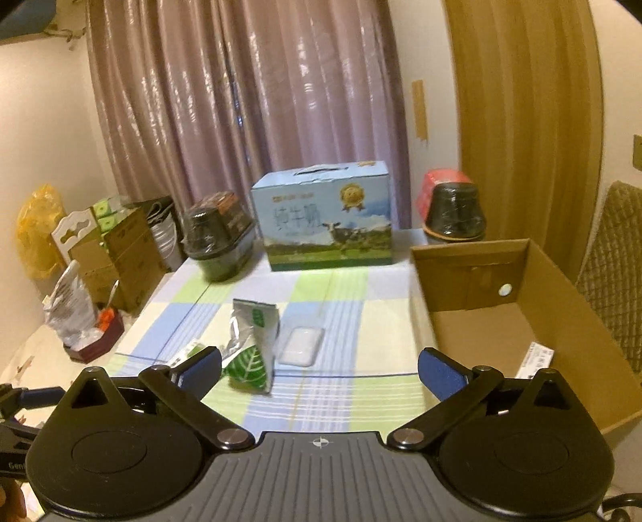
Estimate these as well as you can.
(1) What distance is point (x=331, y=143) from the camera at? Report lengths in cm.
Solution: 140.5
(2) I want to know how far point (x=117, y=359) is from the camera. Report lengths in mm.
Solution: 493
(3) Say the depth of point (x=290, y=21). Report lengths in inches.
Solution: 42.4
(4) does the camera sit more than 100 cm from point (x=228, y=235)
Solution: No.
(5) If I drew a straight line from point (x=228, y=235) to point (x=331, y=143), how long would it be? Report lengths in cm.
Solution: 100.0
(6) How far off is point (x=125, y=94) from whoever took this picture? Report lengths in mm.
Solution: 1294
